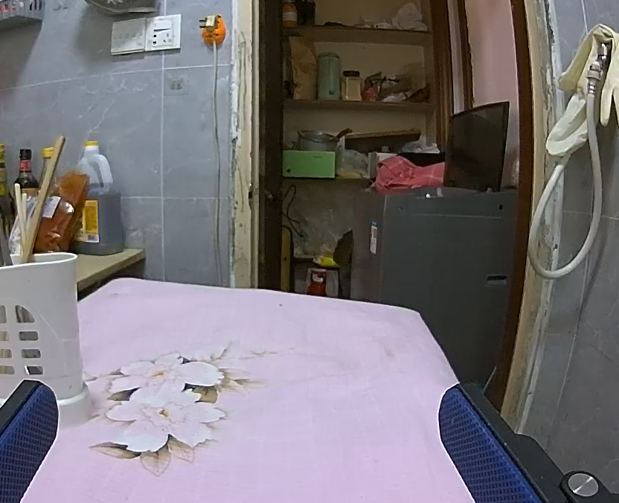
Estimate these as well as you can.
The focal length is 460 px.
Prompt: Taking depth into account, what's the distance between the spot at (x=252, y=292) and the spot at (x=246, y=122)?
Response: 1.5 ft

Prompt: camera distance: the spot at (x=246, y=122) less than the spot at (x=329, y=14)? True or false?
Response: True

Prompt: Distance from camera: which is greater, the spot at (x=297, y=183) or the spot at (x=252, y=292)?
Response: The spot at (x=297, y=183)

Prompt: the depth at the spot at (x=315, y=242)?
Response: 7.6 ft

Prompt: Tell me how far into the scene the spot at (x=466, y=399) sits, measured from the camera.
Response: 0.3 ft

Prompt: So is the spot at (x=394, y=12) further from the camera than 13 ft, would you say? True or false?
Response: False

